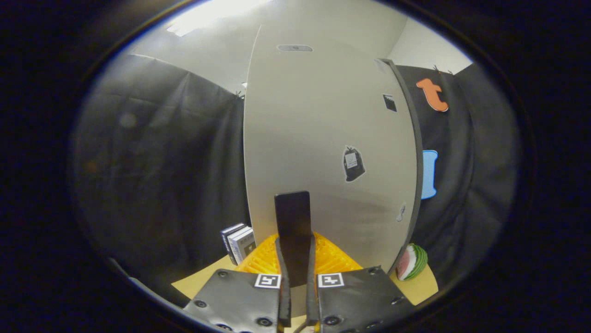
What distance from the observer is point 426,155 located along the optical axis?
0.204 meters

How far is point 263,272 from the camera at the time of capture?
68mm

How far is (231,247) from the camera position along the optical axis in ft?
0.649

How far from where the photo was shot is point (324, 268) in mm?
74

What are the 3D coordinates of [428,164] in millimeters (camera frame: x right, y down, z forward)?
(239, -16, 205)

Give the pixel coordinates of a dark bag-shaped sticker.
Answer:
[353,164]

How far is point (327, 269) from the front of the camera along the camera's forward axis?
0.239ft

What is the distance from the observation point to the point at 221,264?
0.209m

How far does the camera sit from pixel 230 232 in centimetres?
20.4

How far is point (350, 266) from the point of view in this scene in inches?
2.85

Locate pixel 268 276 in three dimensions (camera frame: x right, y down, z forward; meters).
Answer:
(-0.016, 0.061, 0.059)

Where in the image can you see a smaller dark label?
(389, 102)
